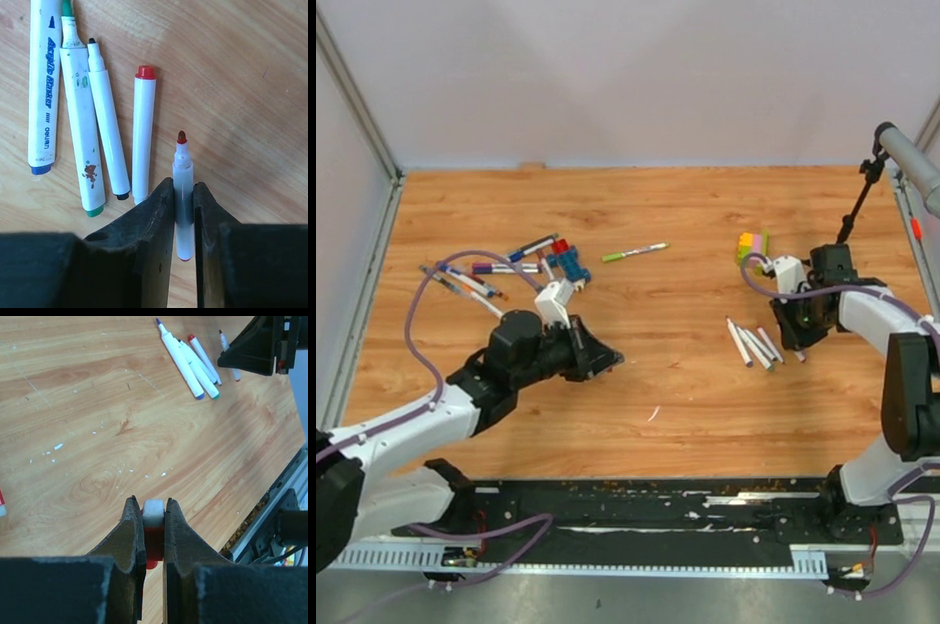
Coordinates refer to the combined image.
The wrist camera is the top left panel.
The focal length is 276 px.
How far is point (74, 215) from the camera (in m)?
0.172
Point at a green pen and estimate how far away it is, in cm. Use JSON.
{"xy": [80, 121], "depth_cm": 13.5}
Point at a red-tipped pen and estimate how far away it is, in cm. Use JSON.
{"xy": [183, 170], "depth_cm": 12.3}
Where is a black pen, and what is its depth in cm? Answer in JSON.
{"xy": [108, 121], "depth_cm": 13.7}
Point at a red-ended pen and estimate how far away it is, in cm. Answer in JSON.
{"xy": [142, 134], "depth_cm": 13.9}
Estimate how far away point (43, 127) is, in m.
0.138
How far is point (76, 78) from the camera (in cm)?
12.7
